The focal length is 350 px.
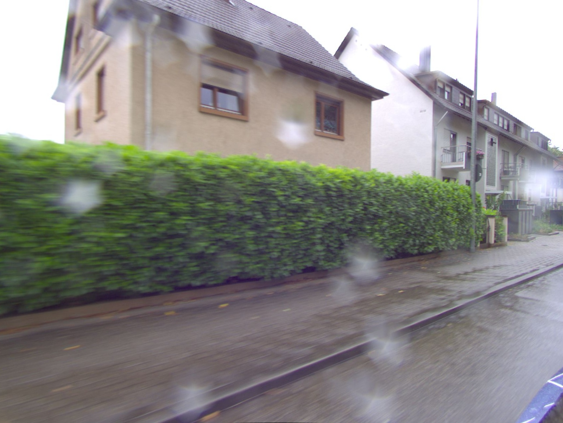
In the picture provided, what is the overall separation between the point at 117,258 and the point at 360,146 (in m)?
12.4

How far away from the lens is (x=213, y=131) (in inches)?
410

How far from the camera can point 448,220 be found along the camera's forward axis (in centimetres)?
983

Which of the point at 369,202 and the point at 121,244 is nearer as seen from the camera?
the point at 121,244

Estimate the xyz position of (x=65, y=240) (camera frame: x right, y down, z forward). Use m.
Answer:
(-2.45, 0.32, 3.96)

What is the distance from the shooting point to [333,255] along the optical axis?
703 centimetres

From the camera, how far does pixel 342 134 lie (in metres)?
14.3

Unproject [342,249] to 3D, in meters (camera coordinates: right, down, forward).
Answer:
(1.23, 0.75, 7.15)

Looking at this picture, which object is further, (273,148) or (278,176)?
(273,148)

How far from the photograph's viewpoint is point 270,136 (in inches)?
466

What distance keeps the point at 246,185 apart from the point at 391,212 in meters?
4.03

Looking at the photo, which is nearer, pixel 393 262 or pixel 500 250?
pixel 393 262

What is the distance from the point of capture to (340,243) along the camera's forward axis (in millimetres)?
7207

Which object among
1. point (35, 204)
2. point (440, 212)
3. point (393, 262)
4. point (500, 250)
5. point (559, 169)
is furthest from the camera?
point (559, 169)

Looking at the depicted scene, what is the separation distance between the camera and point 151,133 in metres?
9.24

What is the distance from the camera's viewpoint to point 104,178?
170 inches

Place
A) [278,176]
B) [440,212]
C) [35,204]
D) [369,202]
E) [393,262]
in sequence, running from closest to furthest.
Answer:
1. [35,204]
2. [278,176]
3. [369,202]
4. [393,262]
5. [440,212]

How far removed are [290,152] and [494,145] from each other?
63.4ft

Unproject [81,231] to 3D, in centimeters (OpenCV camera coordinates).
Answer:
(-238, 23, 412)

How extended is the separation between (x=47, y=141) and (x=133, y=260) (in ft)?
6.14

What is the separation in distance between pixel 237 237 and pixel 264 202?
739 millimetres

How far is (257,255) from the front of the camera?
232 inches

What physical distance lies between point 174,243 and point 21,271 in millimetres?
1714
